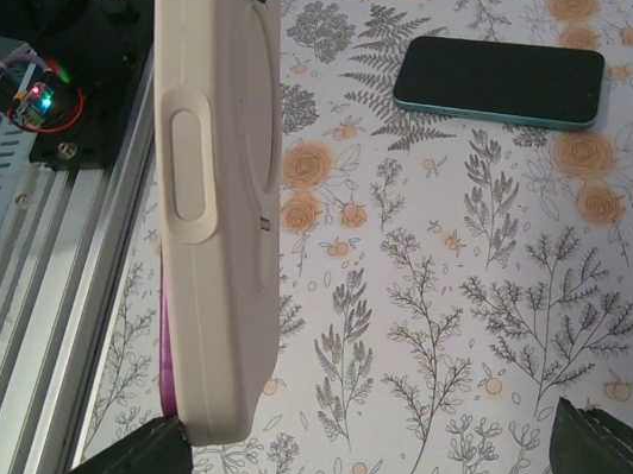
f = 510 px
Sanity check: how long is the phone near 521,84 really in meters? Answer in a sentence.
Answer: Physically, the phone near 521,84 is about 0.145 m in length.
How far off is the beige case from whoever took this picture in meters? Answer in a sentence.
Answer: Relative to the camera, the beige case sits at a depth of 0.088 m.
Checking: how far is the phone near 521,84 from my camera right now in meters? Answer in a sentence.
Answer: Measured from the camera, the phone near 521,84 is 0.370 m away.
